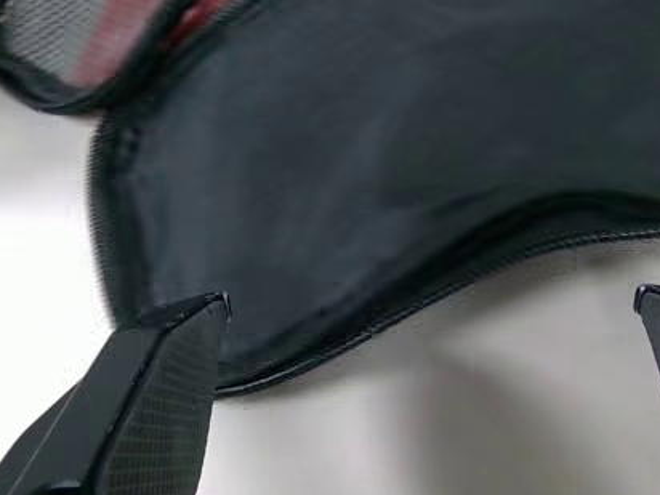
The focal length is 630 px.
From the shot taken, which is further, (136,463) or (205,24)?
(205,24)

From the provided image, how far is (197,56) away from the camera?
0.19m

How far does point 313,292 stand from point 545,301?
50 mm

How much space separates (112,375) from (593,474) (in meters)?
0.09

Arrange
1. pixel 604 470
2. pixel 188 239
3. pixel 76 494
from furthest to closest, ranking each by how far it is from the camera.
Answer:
pixel 188 239
pixel 604 470
pixel 76 494

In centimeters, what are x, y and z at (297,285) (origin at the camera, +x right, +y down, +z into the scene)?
(-0.7, 0.9, 14.1)

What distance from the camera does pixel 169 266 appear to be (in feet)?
0.53

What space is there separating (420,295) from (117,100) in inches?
4.70

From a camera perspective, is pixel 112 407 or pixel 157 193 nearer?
pixel 112 407

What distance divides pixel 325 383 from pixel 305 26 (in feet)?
0.33

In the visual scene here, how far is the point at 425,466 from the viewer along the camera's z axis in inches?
4.92

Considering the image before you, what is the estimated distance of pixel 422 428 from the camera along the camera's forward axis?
5.07 inches

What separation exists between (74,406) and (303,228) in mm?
86

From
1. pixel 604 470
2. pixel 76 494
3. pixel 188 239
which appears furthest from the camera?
pixel 188 239

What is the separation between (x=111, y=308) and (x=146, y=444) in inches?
3.99

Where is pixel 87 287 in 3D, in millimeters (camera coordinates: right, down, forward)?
(-68, 11, 179)

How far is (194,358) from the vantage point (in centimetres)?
8.7

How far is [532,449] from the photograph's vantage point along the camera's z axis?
12.1 cm

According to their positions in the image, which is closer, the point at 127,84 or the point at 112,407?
the point at 112,407

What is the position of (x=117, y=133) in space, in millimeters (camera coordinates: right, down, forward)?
(-63, -34, 192)

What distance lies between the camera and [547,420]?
123 millimetres

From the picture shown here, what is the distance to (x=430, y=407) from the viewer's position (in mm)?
130

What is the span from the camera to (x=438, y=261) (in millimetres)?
133
